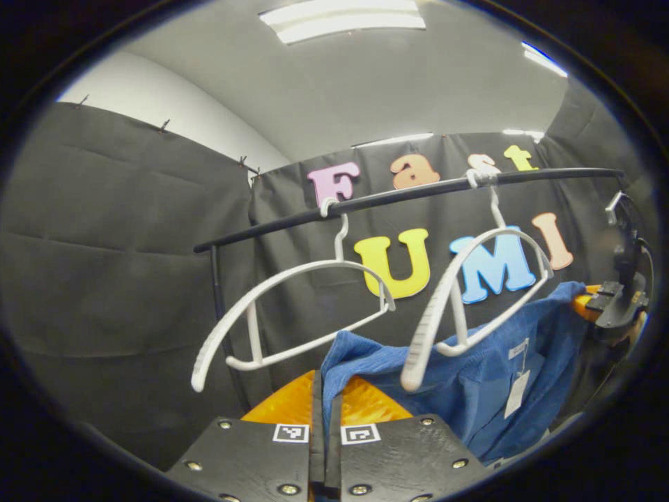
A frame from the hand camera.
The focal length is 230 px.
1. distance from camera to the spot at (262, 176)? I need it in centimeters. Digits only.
127.1
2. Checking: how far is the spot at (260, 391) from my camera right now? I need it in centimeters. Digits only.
81.7
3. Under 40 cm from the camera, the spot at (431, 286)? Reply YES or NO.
NO
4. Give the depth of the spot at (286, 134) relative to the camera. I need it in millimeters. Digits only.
2335
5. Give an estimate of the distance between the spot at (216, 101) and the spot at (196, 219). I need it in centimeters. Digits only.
173.8
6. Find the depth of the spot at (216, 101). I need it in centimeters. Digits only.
150.3
